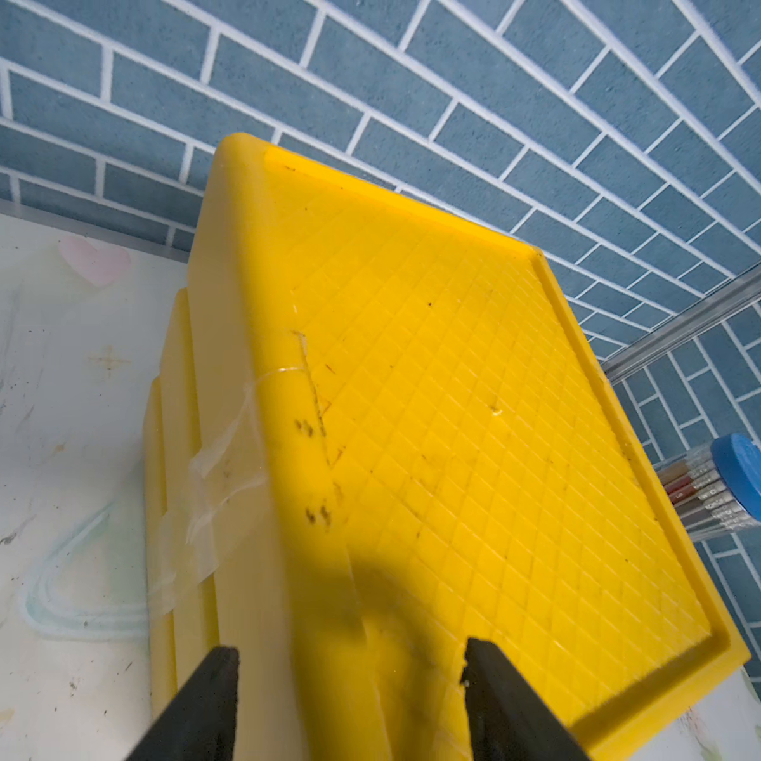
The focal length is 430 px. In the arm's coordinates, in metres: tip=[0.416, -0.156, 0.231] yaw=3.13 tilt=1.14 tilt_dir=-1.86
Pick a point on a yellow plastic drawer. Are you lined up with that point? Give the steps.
Yellow plastic drawer: at (426, 498)
Going straight down, the gripper lands at: (351, 648)
Error right in the image ≈ 0.024 m
Error up in the image ≈ 0.037 m
Image right, in the arm's axes = (cos(yaw), sin(yaw)) = (cos(3.13), sin(3.13)) = (-1.000, 0.012)
Image up, in the arm's axes = (-sin(yaw), cos(yaw)) = (-0.012, -1.000)
Move = error right × image right + error up × image up = 0.024 × (-1.000, 0.012) + 0.037 × (-0.012, -1.000) = (-0.024, -0.037) m
Goal = tip + move = (0.416, -0.156) + (-0.024, -0.037) = (0.392, -0.193) m
Distance to move = √((-0.024)² + (-0.037)²) = 0.044 m
Lined up (within 0.02 m)? 0.044 ≥ 0.02, so no
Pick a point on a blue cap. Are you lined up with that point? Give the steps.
Blue cap: at (743, 468)
Going straight down, the gripper lands at: (351, 648)
Error right in the image ≈ 0.347 m
Error up in the image ≈ 0.130 m
Image right, in the arm's axes = (cos(yaw), sin(yaw)) = (cos(3.13), sin(3.13)) = (-1.000, 0.012)
Image up, in the arm's axes = (-sin(yaw), cos(yaw)) = (-0.012, -1.000)
Move = error right × image right + error up × image up = 0.347 × (-1.000, 0.012) + 0.130 × (-0.012, -1.000) = (-0.349, -0.126) m
Goal = tip + move = (0.416, -0.156) + (-0.349, -0.126) = (0.067, -0.282) m
Distance to move = √((-0.349)² + (-0.126)²) = 0.371 m
Lined up (within 0.02 m)? 0.371 ≥ 0.02, so no
